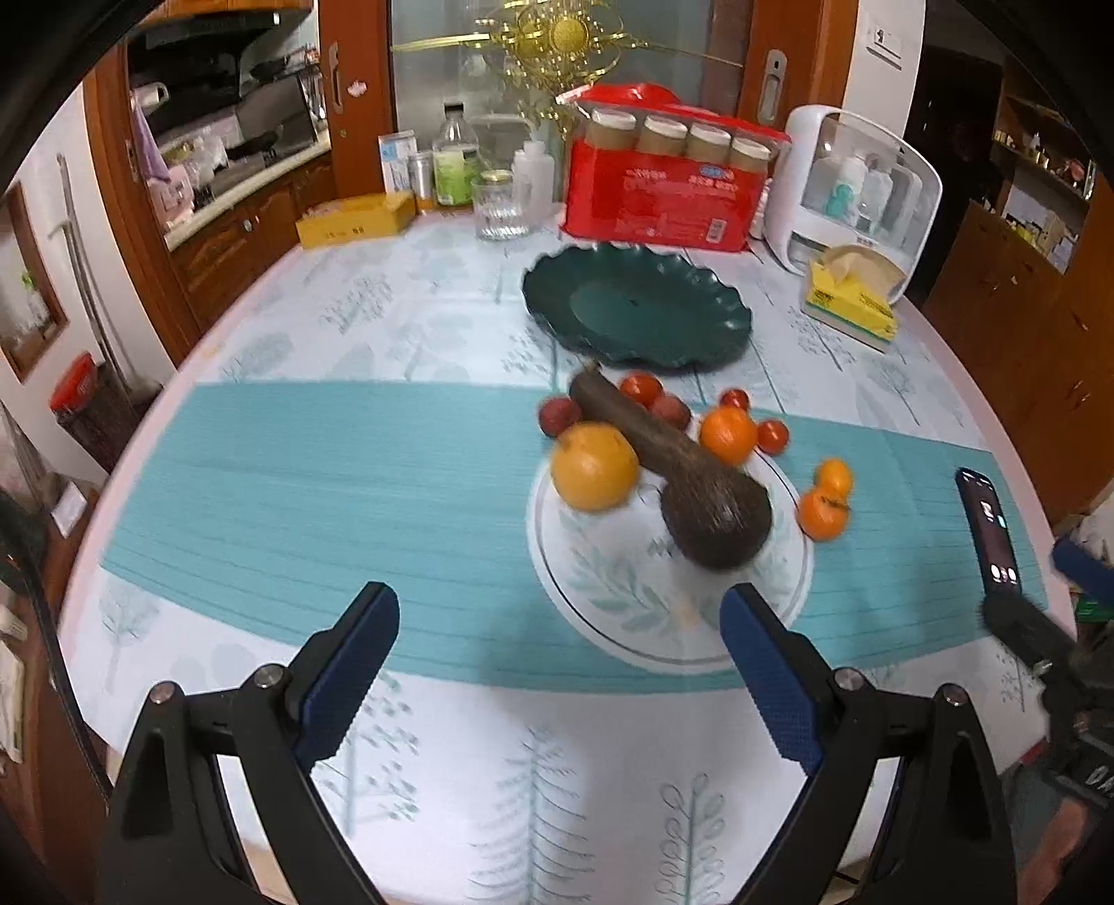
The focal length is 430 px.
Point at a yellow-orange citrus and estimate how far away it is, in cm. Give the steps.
Position in the image: (594, 466)
Edges: (566, 429), (619, 506)
Span in pixels = √((619 - 566)² + (506 - 429)²) = 93 px
Actual span ≈ 5.6 cm
Distance = focal length · actual span / span in pixels = 430 · 5.6 / 93 = 25.9 cm
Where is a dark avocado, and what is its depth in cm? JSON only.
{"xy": [717, 519], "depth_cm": 22.2}
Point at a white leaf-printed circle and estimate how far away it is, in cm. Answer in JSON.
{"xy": [626, 613], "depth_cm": 23.6}
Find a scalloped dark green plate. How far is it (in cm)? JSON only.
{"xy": [638, 306], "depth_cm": 41.9}
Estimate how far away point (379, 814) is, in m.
0.157
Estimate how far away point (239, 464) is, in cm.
28.5
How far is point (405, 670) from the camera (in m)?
0.209
